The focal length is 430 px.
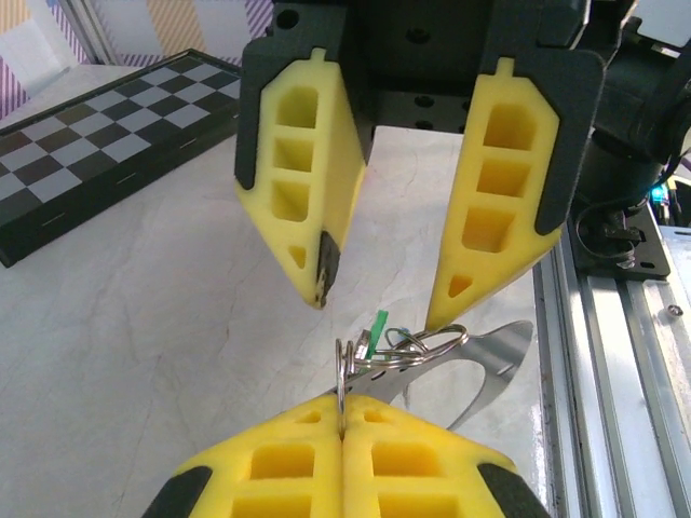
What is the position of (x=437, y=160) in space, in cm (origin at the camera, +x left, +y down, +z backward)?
(-11.0, -11.2, -47.2)

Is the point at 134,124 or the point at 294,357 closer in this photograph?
the point at 294,357

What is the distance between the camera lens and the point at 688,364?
294 millimetres

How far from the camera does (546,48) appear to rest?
0.09m

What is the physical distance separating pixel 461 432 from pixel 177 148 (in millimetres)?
405

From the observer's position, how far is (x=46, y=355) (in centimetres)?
33.2

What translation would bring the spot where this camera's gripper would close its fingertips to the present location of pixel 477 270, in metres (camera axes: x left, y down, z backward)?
(-0.032, -0.033, -0.007)

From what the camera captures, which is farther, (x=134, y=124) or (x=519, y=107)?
(x=134, y=124)

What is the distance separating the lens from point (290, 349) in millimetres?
324

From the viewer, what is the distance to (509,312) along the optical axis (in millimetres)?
334

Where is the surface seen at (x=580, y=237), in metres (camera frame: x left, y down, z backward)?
(-0.208, -0.019, -0.363)

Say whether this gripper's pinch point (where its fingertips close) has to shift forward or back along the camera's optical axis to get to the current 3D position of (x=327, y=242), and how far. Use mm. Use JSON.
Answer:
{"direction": "forward", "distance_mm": 23}

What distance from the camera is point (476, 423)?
0.910ft

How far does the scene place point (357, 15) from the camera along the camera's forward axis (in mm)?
113

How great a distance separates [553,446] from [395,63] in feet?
0.84

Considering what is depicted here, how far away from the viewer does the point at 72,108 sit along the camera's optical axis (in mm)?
520

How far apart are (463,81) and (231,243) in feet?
1.01

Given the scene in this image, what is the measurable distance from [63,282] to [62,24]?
55.8 cm

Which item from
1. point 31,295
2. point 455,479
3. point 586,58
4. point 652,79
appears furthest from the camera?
point 31,295

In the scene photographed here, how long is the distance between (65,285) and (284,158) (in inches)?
14.08

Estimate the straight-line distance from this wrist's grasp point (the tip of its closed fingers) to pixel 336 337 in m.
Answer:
0.24

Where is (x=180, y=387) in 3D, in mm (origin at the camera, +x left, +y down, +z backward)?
(115, 93, -307)

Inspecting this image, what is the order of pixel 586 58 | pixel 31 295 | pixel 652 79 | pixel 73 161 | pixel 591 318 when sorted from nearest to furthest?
1. pixel 586 58
2. pixel 652 79
3. pixel 591 318
4. pixel 31 295
5. pixel 73 161

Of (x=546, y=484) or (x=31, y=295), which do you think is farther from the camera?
(x=31, y=295)

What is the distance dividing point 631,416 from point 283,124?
29.7 centimetres

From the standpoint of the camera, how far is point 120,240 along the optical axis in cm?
41.6

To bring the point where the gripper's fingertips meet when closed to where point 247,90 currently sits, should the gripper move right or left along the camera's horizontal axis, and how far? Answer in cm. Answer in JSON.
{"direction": "left", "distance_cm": 2.5}
